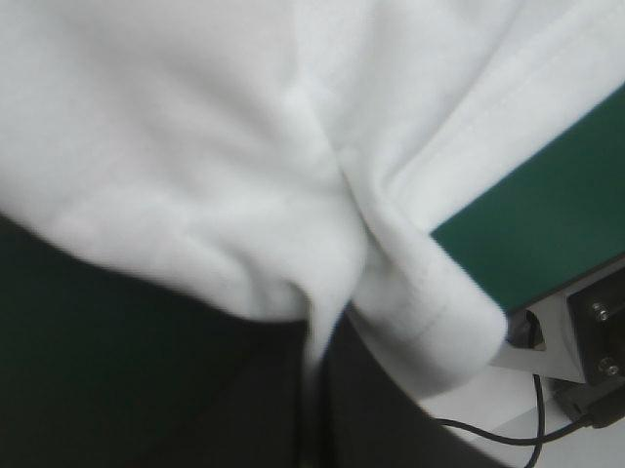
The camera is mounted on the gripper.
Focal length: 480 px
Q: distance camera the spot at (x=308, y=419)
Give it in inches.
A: Roughly 4.0 inches.
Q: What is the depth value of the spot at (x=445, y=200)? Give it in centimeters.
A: Roughly 11.8 centimeters.
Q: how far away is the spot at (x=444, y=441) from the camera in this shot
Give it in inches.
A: Roughly 2.5 inches.
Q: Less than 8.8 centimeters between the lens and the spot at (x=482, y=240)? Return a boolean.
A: False
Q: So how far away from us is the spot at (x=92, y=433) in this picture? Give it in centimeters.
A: Roughly 12.0 centimeters.
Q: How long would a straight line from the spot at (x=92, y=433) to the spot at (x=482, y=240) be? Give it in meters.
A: Roughly 0.110 meters.
